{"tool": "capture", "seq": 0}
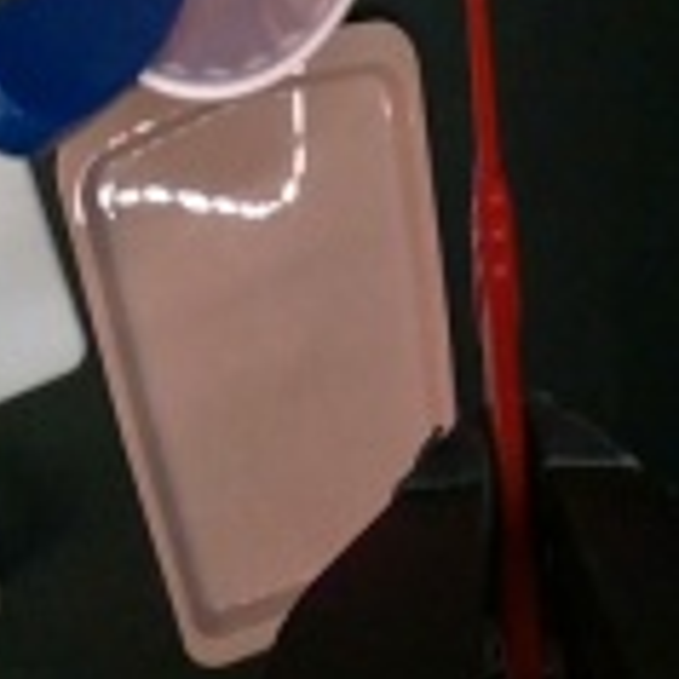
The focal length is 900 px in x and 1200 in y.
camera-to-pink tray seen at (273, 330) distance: 43.9 centimetres.
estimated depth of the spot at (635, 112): 46.8 centimetres.
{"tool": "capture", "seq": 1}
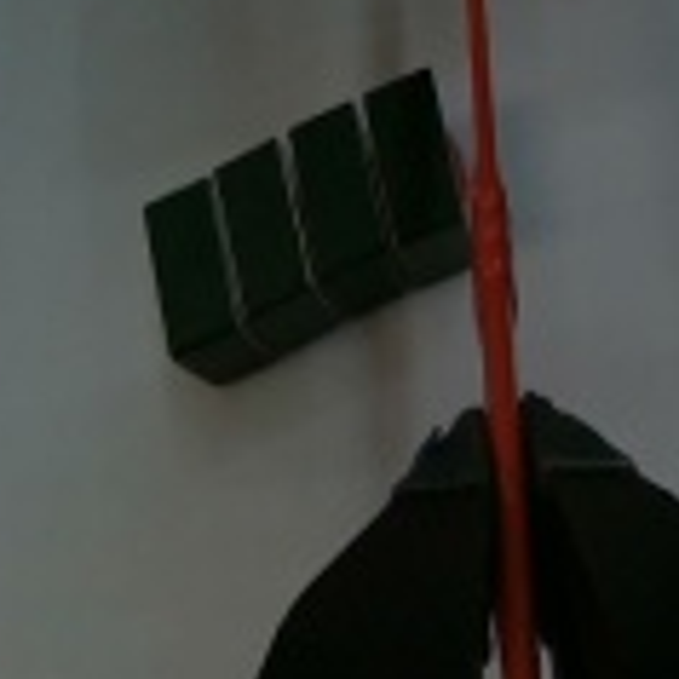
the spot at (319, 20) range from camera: 31.6 centimetres.
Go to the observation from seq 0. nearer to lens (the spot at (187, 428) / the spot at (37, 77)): The spot at (37, 77).
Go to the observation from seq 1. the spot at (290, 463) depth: 29.1 centimetres.
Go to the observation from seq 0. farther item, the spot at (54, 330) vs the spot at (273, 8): The spot at (54, 330).
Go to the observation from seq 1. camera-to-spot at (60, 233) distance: 32.8 centimetres.
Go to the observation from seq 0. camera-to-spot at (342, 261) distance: 44.0 centimetres.
